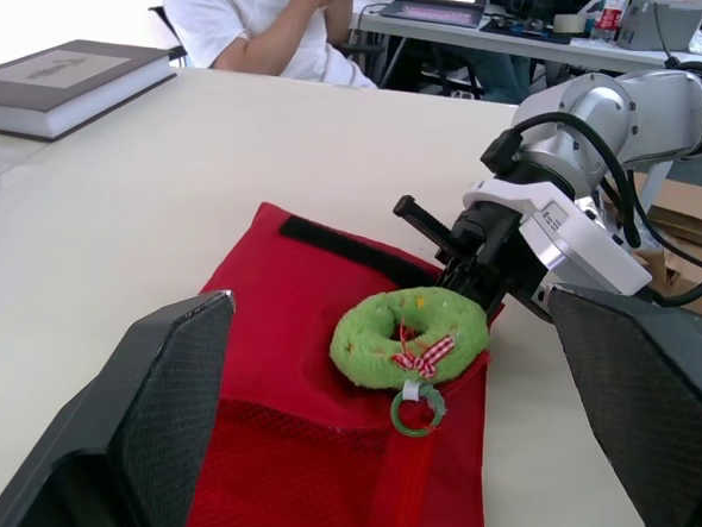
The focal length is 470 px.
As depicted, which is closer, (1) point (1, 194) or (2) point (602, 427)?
(2) point (602, 427)

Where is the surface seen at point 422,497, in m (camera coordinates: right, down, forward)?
(0.031, 0.101, 0.201)

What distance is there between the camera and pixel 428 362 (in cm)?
19.5

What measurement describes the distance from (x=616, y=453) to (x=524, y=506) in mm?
170

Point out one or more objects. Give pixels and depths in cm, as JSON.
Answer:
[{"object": "white shirt", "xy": [265, 20], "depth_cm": 104.3}, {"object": "green plush doughnut-shaped toy", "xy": [377, 342], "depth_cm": 20.6}]

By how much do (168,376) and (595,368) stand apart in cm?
7.4

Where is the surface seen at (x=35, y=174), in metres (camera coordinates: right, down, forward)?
(-0.301, -0.085, 0.437)

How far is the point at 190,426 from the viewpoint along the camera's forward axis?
0.254 ft

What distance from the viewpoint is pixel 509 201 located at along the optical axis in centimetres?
23.3

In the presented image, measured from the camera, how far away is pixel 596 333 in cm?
8.4

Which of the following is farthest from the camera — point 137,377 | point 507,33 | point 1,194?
point 507,33

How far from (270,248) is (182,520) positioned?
0.207 metres

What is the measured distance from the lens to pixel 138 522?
61 mm

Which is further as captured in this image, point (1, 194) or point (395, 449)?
point (1, 194)

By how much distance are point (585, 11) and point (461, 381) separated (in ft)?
5.073

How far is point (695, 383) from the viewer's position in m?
0.060

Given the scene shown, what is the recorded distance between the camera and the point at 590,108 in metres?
0.261

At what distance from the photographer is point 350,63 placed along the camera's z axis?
1.156 meters
